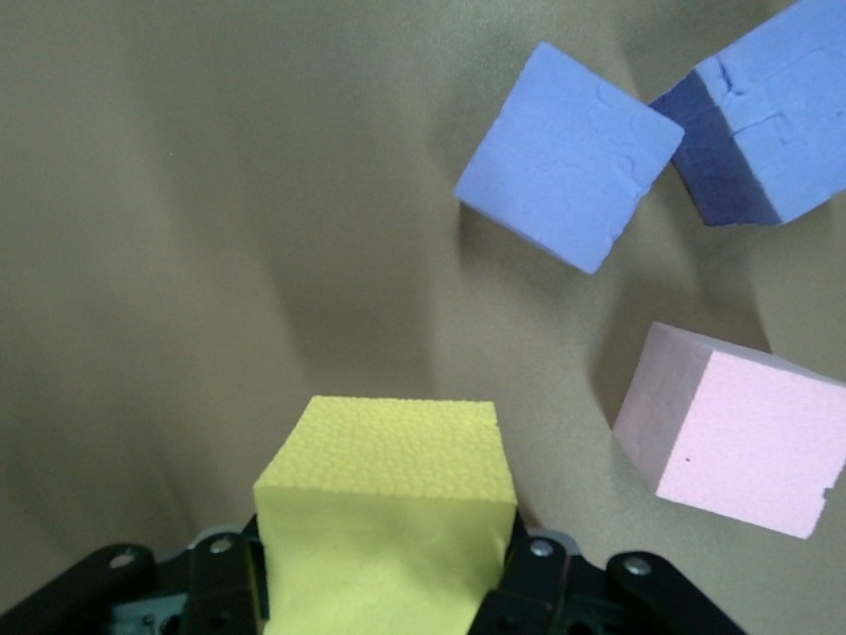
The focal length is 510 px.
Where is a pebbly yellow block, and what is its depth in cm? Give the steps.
Location: (386, 502)
Opposite edges: (258, 515), (513, 515)
Size in pixels = 513 − 258 = 255 px
Real size ≈ 5.7 cm
Depth = focal length × real size ÷ size in pixels = 510 × 5.7 ÷ 255 = 11.4 cm
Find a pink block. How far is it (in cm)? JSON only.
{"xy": [732, 430], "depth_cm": 18.6}
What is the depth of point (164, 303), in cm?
26.6
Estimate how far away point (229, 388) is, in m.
0.272
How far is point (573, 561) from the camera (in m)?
0.114
